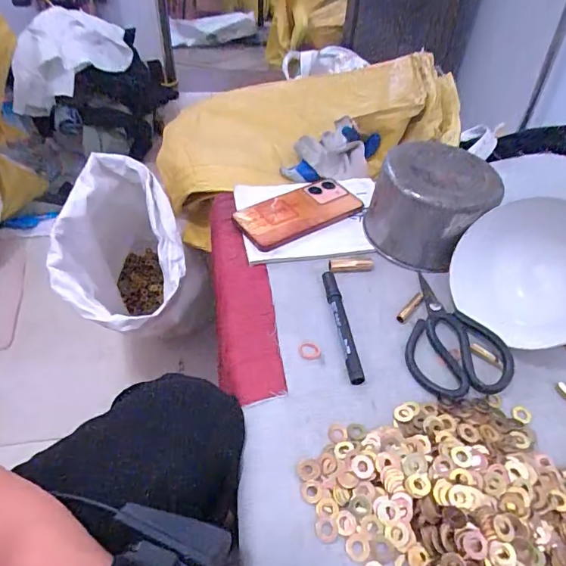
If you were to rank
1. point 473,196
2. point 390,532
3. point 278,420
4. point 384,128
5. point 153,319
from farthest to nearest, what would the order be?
1. point 384,128
2. point 153,319
3. point 473,196
4. point 278,420
5. point 390,532

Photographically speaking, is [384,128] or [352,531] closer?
[352,531]

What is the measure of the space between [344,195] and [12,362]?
764 millimetres

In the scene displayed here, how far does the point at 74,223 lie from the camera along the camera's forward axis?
671 mm

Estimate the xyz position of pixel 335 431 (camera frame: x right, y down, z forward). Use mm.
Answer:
(44, 125, 368)

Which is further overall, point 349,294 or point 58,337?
point 58,337

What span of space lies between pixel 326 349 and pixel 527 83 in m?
0.90

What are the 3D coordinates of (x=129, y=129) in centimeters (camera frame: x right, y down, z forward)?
(-37.6, -37.6, 107.0)

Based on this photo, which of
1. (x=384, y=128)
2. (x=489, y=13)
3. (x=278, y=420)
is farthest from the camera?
(x=489, y=13)

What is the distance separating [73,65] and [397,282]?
0.82 meters

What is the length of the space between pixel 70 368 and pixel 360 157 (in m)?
0.71

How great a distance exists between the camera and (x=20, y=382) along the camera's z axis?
89.7 centimetres

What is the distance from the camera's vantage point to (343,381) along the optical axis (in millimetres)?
400

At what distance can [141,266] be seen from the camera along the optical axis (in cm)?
99.0

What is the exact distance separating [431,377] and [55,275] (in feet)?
1.78

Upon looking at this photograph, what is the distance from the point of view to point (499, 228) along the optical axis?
0.43m

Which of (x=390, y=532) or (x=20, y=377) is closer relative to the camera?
(x=390, y=532)

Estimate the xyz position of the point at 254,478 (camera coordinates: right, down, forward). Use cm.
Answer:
(-2.2, 15.1, 33.7)

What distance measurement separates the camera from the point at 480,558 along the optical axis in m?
0.29

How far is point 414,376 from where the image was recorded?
1.347ft

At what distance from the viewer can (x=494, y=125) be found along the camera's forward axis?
107.7 cm

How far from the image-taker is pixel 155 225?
2.226ft

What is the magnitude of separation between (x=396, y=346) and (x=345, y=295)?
0.08 metres
